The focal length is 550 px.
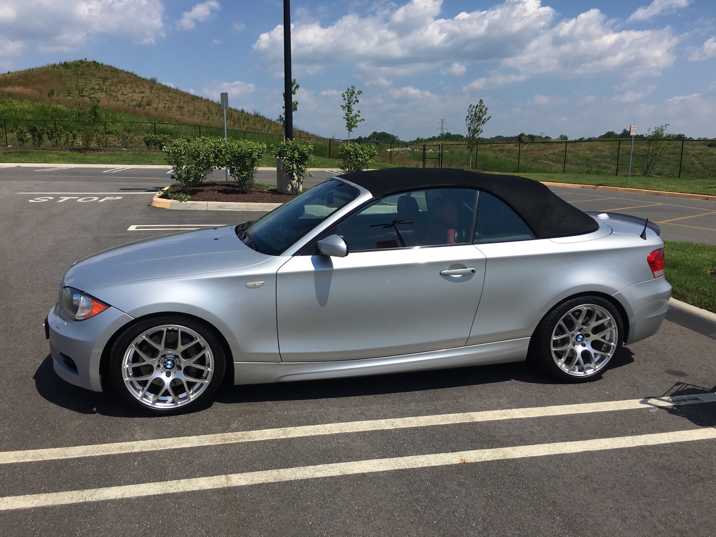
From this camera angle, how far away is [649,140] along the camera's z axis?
31.5 meters

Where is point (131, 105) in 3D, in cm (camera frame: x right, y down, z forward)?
(-2530, -1821, 6184)

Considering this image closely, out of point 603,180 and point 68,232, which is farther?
point 603,180

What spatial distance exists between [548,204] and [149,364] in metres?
3.29

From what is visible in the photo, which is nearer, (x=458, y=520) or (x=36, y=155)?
(x=458, y=520)

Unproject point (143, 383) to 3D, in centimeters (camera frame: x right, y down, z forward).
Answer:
(-147, 79, 378)

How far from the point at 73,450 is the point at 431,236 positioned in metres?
2.77

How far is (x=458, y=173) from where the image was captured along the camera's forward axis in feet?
15.0

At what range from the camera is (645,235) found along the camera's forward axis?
15.2 feet

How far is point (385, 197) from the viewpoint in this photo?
4109mm

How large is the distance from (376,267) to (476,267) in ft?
2.56

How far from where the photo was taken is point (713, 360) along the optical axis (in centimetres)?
491

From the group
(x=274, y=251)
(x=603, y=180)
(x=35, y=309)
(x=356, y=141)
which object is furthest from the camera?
(x=356, y=141)

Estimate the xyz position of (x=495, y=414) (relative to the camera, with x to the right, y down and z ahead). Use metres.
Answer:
(0.97, 1.04, 3.92)

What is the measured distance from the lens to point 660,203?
1803cm

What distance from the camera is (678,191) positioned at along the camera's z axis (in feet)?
70.1

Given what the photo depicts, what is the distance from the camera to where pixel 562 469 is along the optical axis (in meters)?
3.27

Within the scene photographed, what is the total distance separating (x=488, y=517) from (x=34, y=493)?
2392mm

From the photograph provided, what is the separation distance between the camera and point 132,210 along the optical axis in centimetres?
1288

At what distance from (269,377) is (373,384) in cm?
90

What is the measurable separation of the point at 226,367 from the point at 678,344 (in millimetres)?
4245

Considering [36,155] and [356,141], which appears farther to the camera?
[356,141]

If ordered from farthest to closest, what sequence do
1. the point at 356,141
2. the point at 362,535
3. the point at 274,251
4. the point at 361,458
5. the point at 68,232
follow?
1. the point at 356,141
2. the point at 68,232
3. the point at 274,251
4. the point at 361,458
5. the point at 362,535
